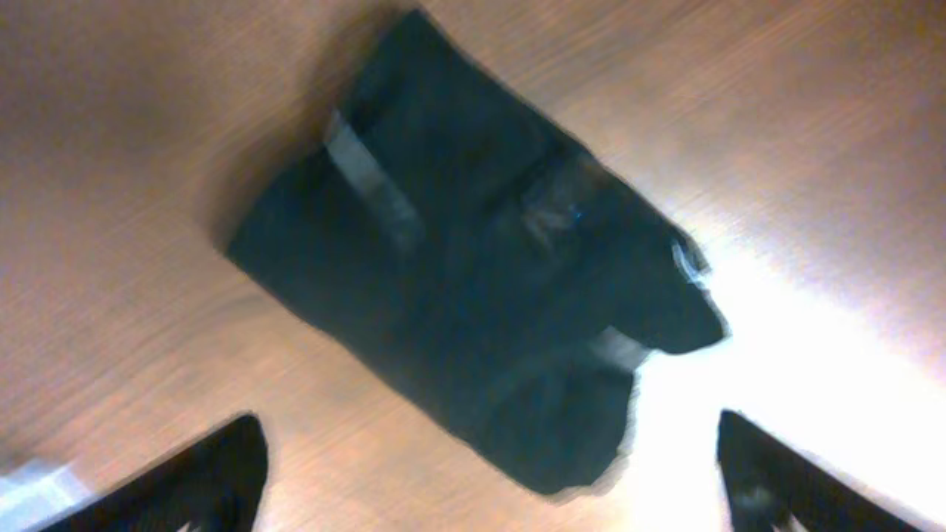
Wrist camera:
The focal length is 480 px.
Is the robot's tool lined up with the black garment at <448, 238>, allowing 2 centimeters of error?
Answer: yes
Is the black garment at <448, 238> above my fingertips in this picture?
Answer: yes
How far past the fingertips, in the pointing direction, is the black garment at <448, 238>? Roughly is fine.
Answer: 12 centimeters
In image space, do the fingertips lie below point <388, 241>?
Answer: yes
